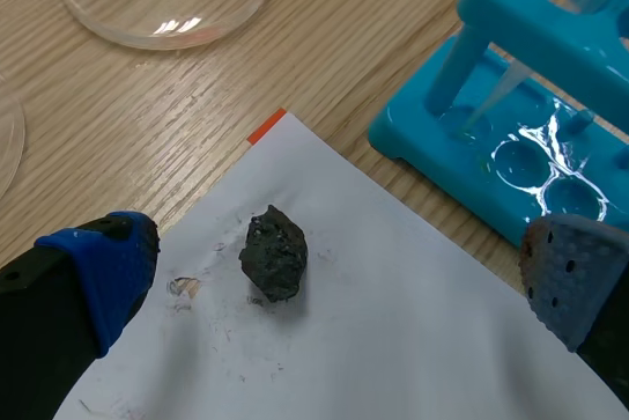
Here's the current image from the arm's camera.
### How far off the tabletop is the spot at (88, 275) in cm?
Its height is 6.2 cm.

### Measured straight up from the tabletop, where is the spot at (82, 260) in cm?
It's 6.4 cm up.

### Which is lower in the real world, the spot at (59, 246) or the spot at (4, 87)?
It's the spot at (4, 87).

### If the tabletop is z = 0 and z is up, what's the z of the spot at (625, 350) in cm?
Its height is 6.3 cm.

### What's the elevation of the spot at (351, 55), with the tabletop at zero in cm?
It's 0.0 cm up.

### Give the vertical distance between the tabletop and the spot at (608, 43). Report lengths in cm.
It's 7.3 cm up.

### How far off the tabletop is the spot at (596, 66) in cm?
It's 7.2 cm up.

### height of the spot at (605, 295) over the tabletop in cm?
It's 6.4 cm up.

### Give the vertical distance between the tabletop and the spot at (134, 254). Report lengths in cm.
It's 5.1 cm up.

